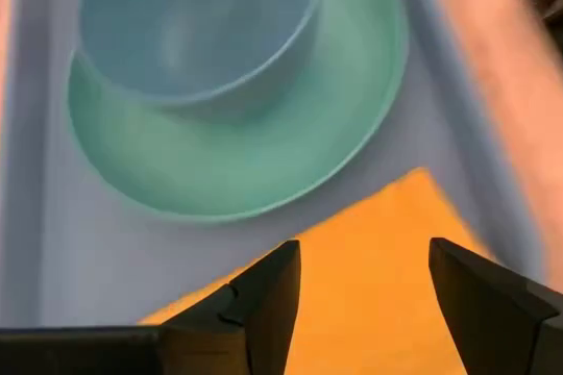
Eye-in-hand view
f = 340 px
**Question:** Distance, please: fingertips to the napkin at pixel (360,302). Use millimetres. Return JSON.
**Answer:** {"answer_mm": 113}

